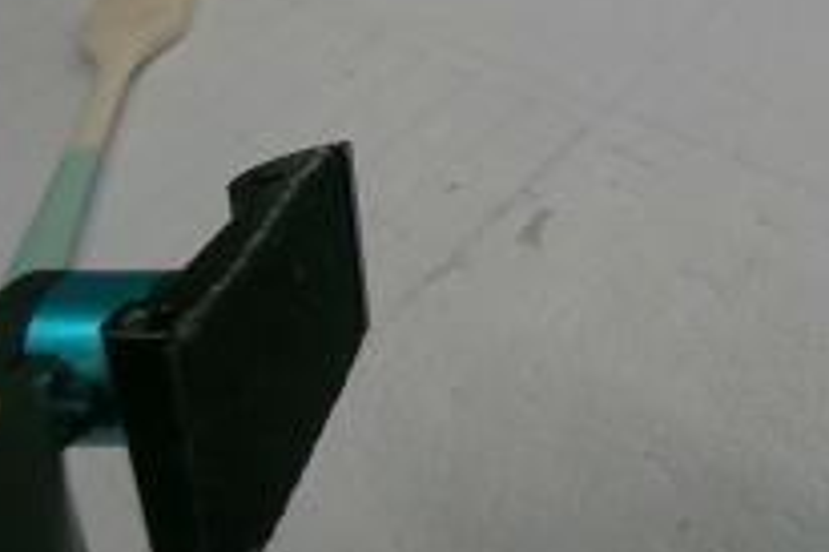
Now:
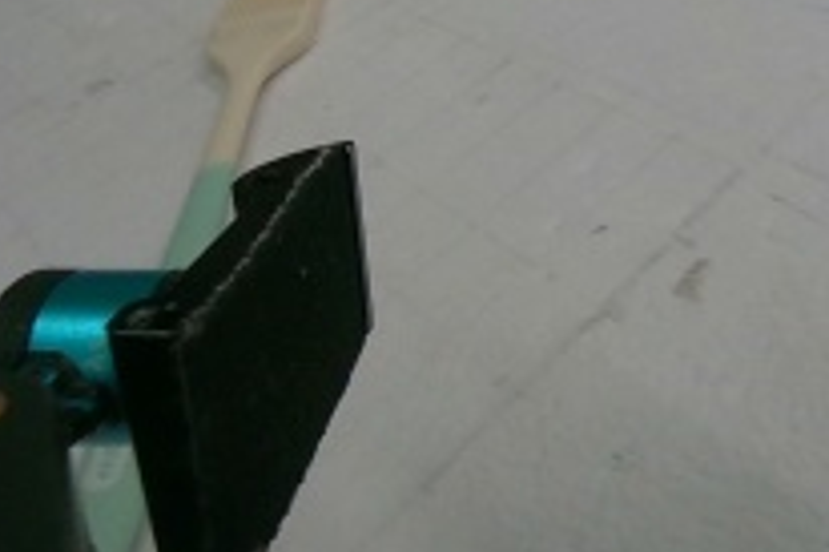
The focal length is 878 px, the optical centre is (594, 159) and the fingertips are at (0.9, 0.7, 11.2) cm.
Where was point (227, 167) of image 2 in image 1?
[95, 151]
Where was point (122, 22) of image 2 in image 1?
out of view
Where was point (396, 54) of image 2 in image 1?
[267, 36]
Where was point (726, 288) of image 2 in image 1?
[566, 233]
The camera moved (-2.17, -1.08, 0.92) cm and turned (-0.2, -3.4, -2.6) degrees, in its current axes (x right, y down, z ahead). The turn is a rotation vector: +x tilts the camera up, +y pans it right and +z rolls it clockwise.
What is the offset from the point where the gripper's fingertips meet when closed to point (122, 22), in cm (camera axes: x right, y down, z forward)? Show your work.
In image 1: out of view, so can't triangulate
Estimated depth ≈ 29.4 cm
Right of the camera = (x − centre x) × depth / focal length = (122 − 594) × 29.4 / 878 = -15.8 cm
Down from the camera = (y − centre y) × depth / focal length = (22 − 159) × 29.4 / 878 = -4.6 cm
From the fingertips = (right, down, depth) − fingertips = (-15.8, -4.6, 29.4) − (0.9, 0.7, 11.2) = (-16.7, -5.3, 18.2) cm
Would the fingertips close on that exact spot? no
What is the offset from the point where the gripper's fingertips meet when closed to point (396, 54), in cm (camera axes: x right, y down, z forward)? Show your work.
In image 1: (267, 36)
Lens distortion: small
With the camera's turn undone = (267, 36) rotated by (0.2, 3.4, 2.6) degrees = (331, 22)
Parallax in x = 331 − 396 = -65 px
Pixels from centre = 331 − 594 = -263 px
Depth = (focal length × move right − pixels from centre × move ahead) / parallax = (878 × (-2.17) − (-263) × 0.92) / (-65) = (-1905.26 − (-241.96)) / (-65) = -1663.3 / (-65) = 25.6 cm
Right of the camera = (x − centre x) × depth / focal length = (396 − 594) × 25.6 / 878 = -5.8 cm
Down from the camera = (y − centre y) × depth / focal length = (54 − 159) × 25.6 / 878 = -3.1 cm
From the fingertips = (right, down, depth) − fingertips = (-5.8, -3.1, 25.6) − (0.9, 0.7, 11.2) = (-6.7, -3.8, 14.4) cm
Would the fingertips close on that exact spot? no
